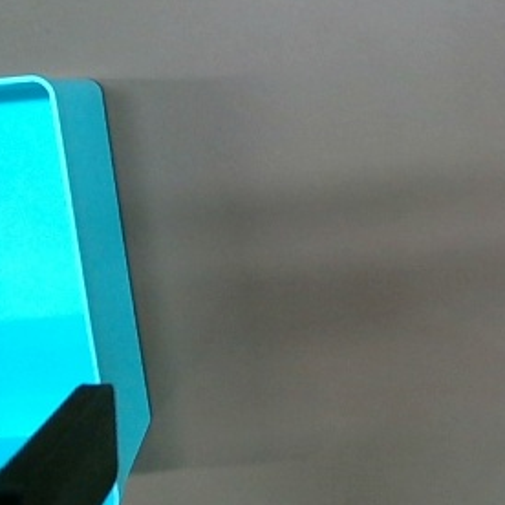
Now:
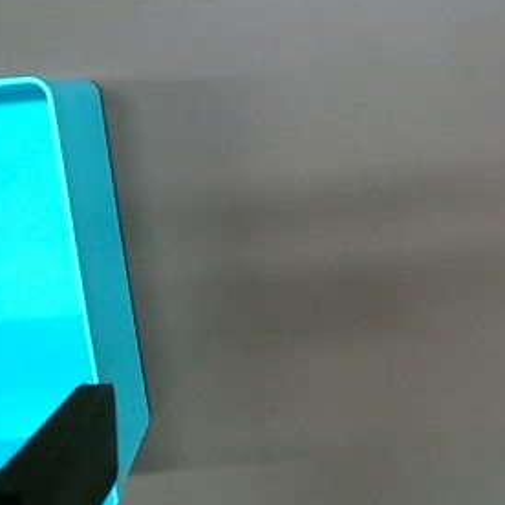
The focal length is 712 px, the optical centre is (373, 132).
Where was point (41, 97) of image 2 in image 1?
[43, 96]
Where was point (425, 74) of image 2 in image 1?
[427, 74]
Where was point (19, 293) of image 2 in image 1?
[20, 292]
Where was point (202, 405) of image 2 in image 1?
[203, 404]
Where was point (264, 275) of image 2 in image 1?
[266, 274]
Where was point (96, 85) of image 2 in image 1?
[98, 83]
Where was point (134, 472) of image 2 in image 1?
[135, 472]
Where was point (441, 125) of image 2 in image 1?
[444, 125]
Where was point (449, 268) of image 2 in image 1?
[450, 268]
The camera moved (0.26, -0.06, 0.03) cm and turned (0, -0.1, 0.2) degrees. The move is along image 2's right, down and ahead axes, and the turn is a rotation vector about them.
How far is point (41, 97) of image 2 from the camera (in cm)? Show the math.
In image 1: (43, 96)
Lens distortion: small
With the camera's turn undone = (43, 96) rotated by (0, 0.1, -0.2) degrees = (44, 97)
Disparity in x = 44 − 41 = 3 px, too small to triangulate
Depth ≈ 56.6 cm
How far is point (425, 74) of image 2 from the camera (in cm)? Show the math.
In image 1: (427, 74)
Lens distortion: small
With the camera's turn undone = (427, 74) rotated by (0, 0.1, -0.2) degrees = (428, 74)
Disparity in x = 428 − 425 = 3 px, too small to triangulate
Depth ≈ 56.0 cm
